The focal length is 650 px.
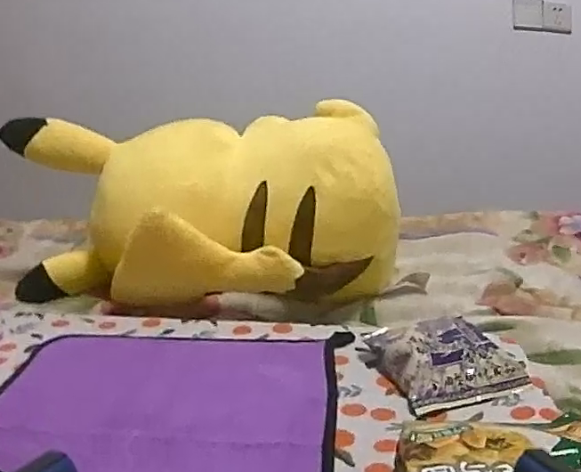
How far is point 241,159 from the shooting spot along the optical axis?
0.798m

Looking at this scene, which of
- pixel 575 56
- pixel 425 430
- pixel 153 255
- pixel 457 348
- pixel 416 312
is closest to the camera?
pixel 425 430

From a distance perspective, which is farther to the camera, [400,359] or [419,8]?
[419,8]

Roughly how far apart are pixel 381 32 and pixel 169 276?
124.0 centimetres

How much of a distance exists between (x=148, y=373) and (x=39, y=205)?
1.555m

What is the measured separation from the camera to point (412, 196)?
1.836 meters

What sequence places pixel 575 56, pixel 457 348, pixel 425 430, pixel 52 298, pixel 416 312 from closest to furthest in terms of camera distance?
1. pixel 425 430
2. pixel 457 348
3. pixel 416 312
4. pixel 52 298
5. pixel 575 56

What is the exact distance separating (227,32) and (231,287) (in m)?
1.230

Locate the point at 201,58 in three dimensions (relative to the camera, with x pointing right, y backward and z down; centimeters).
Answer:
(-24.9, -180.4, -50.2)

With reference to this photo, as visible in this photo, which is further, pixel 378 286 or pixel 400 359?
pixel 378 286

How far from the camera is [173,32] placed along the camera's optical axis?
1.793m

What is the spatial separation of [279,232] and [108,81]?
1289mm

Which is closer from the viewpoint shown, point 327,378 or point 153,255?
point 327,378

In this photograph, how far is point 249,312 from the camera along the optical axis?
777 millimetres

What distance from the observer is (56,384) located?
0.545 m

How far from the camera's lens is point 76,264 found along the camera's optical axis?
2.786ft

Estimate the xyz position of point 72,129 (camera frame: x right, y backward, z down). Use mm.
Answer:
(-280, -814, -141)

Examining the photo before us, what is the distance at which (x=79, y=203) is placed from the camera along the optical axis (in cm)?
194.7

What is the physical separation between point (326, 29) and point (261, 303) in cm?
116.6

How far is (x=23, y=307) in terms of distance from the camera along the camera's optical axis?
2.646ft

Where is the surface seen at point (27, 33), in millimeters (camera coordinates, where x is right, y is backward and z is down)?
(-794, -1829, -629)

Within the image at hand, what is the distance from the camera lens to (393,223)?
778mm

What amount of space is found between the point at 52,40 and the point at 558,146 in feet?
4.925
